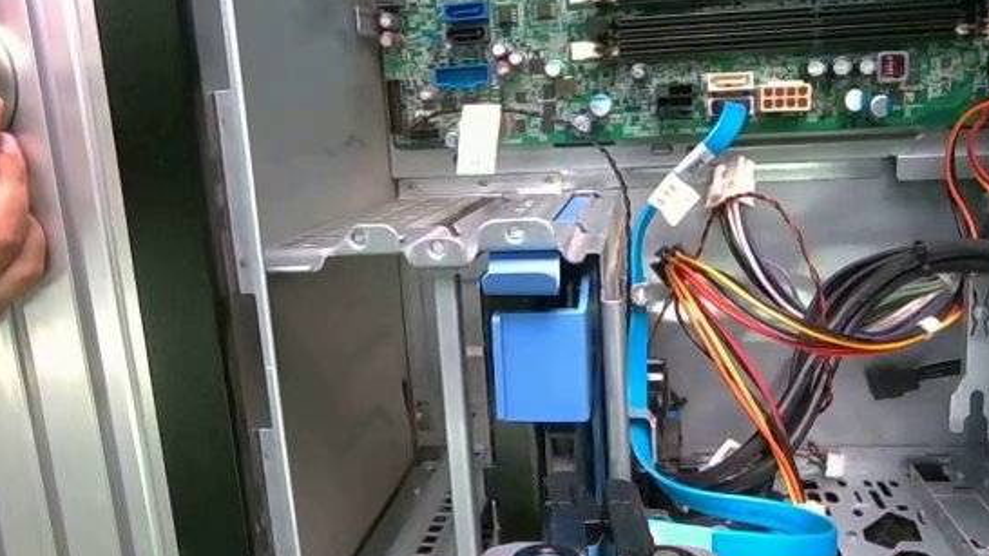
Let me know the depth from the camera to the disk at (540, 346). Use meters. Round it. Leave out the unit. 0.16
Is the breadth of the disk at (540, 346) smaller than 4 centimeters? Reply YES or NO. YES.
